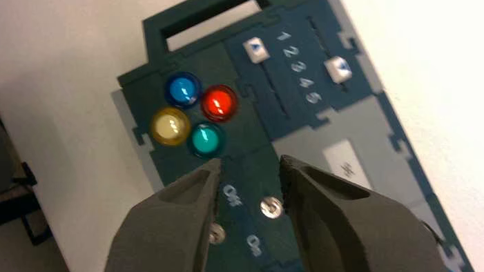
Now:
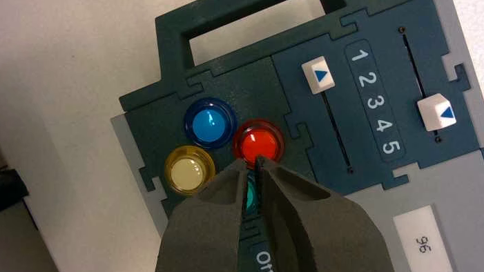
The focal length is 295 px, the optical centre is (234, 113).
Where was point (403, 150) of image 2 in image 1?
[322, 100]
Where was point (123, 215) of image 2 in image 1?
[118, 194]
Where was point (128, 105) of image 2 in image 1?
[124, 82]
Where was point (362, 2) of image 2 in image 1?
[280, 2]
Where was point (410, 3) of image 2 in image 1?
[312, 1]
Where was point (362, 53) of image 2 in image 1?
[285, 34]
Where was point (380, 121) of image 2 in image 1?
[302, 80]
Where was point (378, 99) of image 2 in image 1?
[299, 64]
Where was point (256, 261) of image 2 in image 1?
[223, 194]
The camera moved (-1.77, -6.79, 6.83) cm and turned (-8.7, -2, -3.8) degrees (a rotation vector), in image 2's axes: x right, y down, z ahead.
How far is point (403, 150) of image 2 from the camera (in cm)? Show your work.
In image 1: (322, 100)
Lens distortion: small
Without the rotation = (322, 100) rotated by (8.7, 2, 3.8) degrees = (337, 61)
Disparity in y = 61 - 150 = -89 px
Pixels from centre = 61 - 113 = -52 px
Depth = (focal length * move down - pixels from centre * move ahead) / disparity = (295 * (-6.79) - (-52) * 6.83) / (-89) = (-2003.05 - (-355.16)) / (-89) = -1647.89 / (-89) = 18.5 cm
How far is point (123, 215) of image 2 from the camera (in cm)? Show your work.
In image 1: (118, 194)
Lens distortion: small
Without the rotation = (118, 194) rotated by (8.7, 2, 3.8) degrees = (129, 140)
Disparity in y = 140 - 215 = -75 px
Pixels from centre = 140 - 113 = 27 px
Depth = (focal length * move down - pixels from centre * move ahead) / disparity = (295 * (-6.79) - 27 * 6.83) / (-75) = (-2003.05 - 184.41) / (-75) = -2187.46 / (-75) = 29.2 cm
